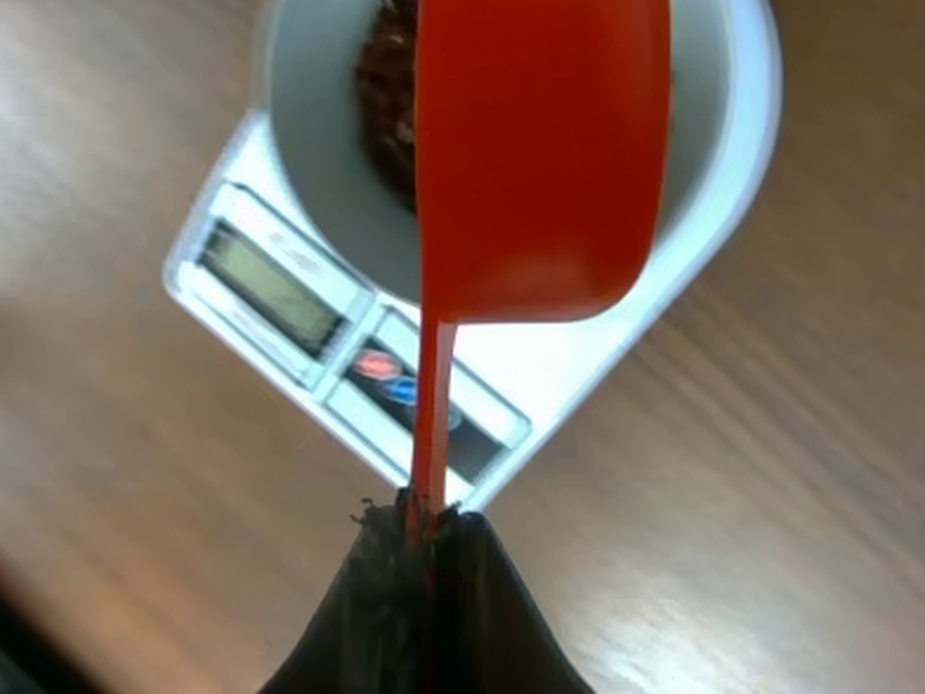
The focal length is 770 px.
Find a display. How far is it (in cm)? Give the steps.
Pixel: (237, 260)
Endpoints: (211, 238), (329, 339)
Size in the image = √((329 − 211)² + (339 − 238)²) = 155 px
Real size ≈ 6.1 cm
Depth = focal length × real size / size in the image = 770 × 6.1 / 155 = 30.3 cm
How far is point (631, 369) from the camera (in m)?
0.281
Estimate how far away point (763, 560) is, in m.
0.280
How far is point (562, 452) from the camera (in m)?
0.295
